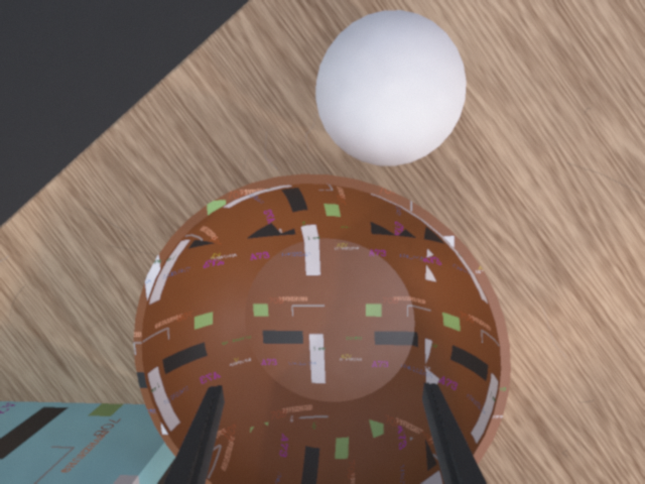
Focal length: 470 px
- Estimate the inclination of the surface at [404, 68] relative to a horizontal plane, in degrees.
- 10°
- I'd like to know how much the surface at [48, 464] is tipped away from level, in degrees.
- 90°
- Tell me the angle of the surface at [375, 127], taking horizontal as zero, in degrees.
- 35°
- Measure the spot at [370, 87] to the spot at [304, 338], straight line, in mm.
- 146 mm
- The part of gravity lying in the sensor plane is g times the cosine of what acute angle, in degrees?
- 77°
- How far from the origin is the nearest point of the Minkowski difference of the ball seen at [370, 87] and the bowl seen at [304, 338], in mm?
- 12 mm
